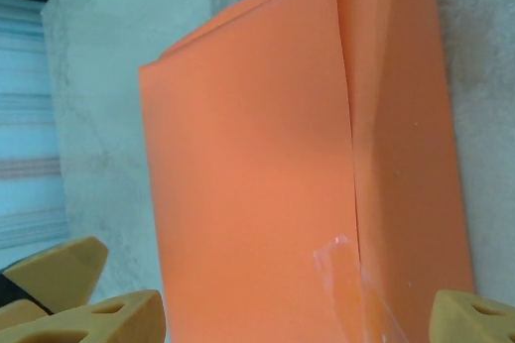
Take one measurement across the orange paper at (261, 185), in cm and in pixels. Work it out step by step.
True span ≈ 15.0 cm
Edge pixels: (153, 199), (457, 161)
Span in pixels = √((457 - 153)² + (199 - 161)²) = 306 px
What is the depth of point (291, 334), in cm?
14.8
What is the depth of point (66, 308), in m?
0.261
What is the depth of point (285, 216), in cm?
14.5
